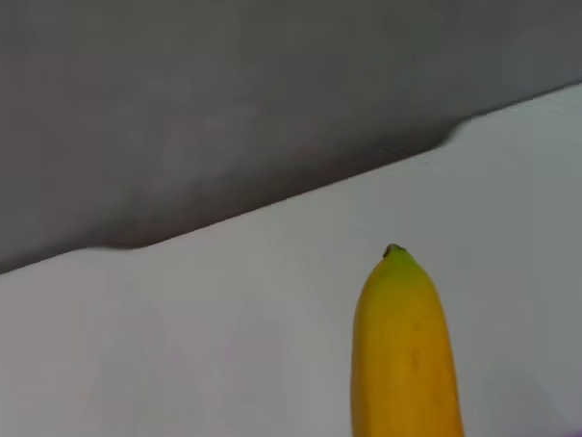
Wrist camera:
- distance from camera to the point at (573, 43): 59.1 cm
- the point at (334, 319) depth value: 44.4 cm
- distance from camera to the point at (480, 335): 43.2 cm
